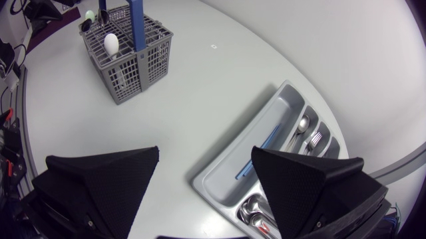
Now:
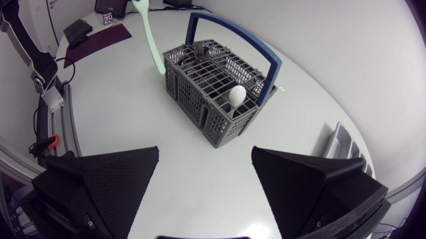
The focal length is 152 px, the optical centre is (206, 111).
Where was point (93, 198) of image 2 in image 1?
on the gripper
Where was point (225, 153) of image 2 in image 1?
[126, 109]
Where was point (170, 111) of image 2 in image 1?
[89, 75]
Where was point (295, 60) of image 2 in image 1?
[244, 22]
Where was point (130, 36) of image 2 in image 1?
[79, 16]
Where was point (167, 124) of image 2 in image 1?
[83, 86]
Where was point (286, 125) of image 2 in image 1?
[208, 81]
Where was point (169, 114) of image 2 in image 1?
[87, 78]
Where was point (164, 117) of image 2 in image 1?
[83, 81]
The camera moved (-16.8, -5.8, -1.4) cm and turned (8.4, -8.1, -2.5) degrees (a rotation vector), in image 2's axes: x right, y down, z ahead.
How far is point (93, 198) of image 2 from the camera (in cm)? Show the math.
Same point in image 1: it moves with the camera, so can't triangulate
Depth by eye ~ 3.6 cm
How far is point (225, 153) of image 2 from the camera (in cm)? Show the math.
Same point in image 1: (126, 109)
Lens distortion: too large to triangulate
Depth by eye ~ 31.8 cm
